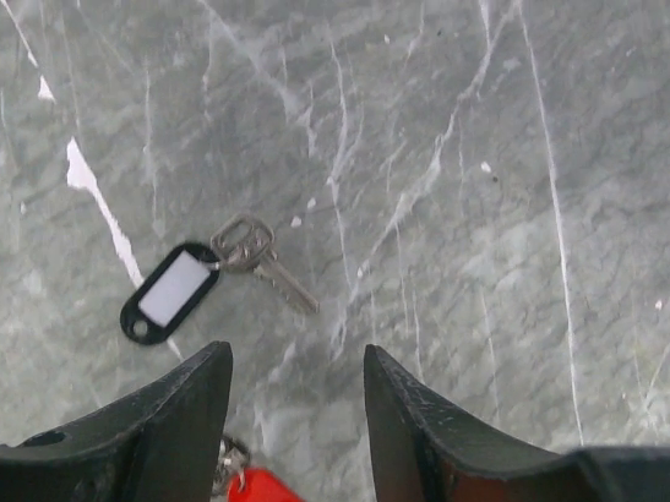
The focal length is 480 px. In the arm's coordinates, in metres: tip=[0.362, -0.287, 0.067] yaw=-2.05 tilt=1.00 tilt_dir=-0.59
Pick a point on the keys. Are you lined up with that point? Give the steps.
Keys: at (257, 255)
Where the gripper would land if it went straight down: (300, 357)
Offset right in the picture ≈ -0.018 m
Offset up in the picture ≈ 0.043 m
Picture right, in the arm's axes = (cos(yaw), sin(yaw)) = (cos(-2.05), sin(-2.05)) = (-0.461, -0.887)
Picture up, in the arm's axes = (-sin(yaw), cos(yaw)) = (0.887, -0.461)
Move = offset right × picture right + offset up × picture up = -0.018 × (-0.461, -0.887) + 0.043 × (0.887, -0.461) = (0.046, -0.004) m
New position = tip + move = (0.362, -0.287) + (0.046, -0.004) = (0.408, -0.291) m
Distance to move = √(0.046² + (-0.004)²) = 0.046 m
Lined up (within 0.02 m)? 0.046 ≥ 0.02, so no
